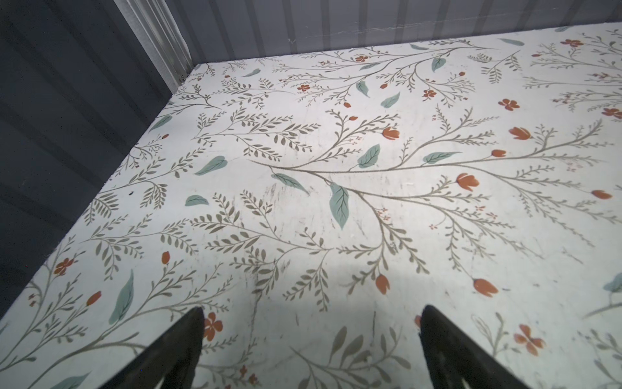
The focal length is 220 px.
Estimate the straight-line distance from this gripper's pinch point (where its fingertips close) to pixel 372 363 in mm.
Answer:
49

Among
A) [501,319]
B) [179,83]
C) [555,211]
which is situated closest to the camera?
[501,319]

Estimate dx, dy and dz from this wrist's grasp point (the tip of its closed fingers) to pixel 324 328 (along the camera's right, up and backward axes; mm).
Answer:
(9, -21, -31)

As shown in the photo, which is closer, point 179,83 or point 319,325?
point 319,325

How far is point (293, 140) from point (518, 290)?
195 millimetres

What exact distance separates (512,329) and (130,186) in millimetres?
309

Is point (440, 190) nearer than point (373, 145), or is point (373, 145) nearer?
point (440, 190)

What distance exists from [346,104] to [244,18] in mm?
245

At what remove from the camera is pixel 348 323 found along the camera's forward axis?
12.5 cm

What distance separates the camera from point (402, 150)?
0.194 meters

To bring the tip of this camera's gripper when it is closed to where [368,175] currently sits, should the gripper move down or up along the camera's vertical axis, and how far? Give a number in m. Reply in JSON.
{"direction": "up", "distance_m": 0.065}

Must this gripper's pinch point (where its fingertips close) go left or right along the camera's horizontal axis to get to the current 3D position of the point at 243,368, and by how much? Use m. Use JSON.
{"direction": "left", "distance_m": 0.036}

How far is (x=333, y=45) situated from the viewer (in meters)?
0.363

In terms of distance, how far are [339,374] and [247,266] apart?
0.082m

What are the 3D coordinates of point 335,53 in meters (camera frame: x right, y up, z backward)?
(0.035, 0.192, -0.316)

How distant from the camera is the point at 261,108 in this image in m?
0.261

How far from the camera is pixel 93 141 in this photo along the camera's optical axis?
0.910 feet

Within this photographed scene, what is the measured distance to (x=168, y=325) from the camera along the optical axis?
13.7 centimetres

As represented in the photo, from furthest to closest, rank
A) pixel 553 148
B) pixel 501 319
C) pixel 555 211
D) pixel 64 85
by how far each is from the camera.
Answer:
pixel 64 85
pixel 553 148
pixel 555 211
pixel 501 319

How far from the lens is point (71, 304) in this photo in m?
0.153

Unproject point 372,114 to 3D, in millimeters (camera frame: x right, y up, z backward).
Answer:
(64, 78, -228)

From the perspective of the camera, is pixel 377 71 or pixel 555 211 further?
pixel 377 71

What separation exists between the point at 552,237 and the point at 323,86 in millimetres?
243

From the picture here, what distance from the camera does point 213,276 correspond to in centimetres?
15.1

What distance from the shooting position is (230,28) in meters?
0.359

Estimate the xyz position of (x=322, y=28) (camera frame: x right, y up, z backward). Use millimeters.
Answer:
(18, 246, -346)

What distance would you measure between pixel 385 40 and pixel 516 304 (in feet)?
1.214
